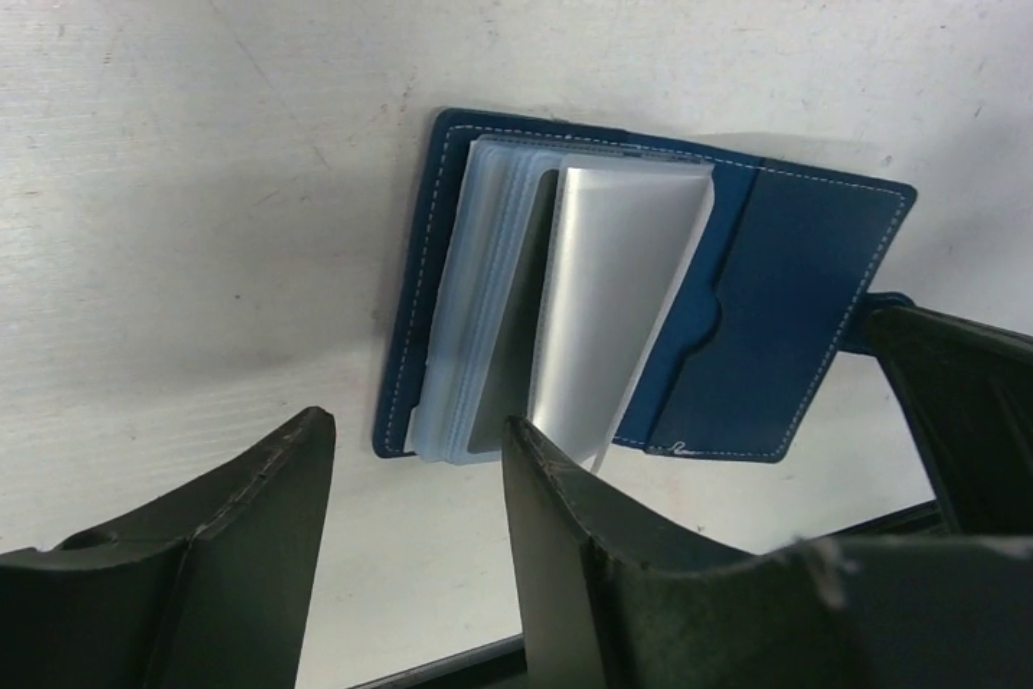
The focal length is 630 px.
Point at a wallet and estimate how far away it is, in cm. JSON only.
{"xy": [640, 267], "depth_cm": 16.5}
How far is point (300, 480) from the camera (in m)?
0.115
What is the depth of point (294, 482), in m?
0.111
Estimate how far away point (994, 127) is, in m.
0.221
